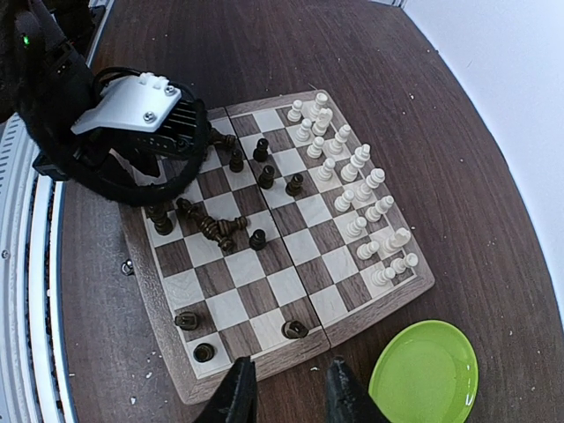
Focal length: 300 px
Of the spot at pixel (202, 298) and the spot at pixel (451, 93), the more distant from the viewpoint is the spot at pixel (451, 93).
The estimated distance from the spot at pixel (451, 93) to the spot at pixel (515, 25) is twenty-one centimetres.
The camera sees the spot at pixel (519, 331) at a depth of thirty-two centimetres.
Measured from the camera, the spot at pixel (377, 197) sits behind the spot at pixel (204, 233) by seven centimetres.
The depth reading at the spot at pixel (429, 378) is twenty-seven centimetres.
